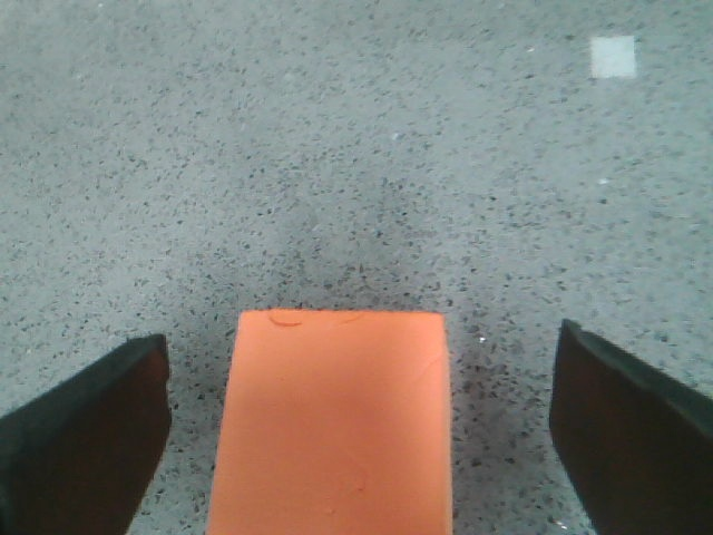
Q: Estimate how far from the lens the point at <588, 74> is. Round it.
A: 0.24m
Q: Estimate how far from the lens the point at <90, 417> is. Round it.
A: 0.08m
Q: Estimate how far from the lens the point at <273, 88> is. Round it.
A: 0.26m
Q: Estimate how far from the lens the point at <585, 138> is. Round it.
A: 0.23m
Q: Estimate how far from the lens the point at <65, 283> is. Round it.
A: 0.23m
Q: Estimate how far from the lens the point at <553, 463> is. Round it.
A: 0.18m
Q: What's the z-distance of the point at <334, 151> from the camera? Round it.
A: 0.24m
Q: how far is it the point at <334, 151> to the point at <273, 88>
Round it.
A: 0.05m
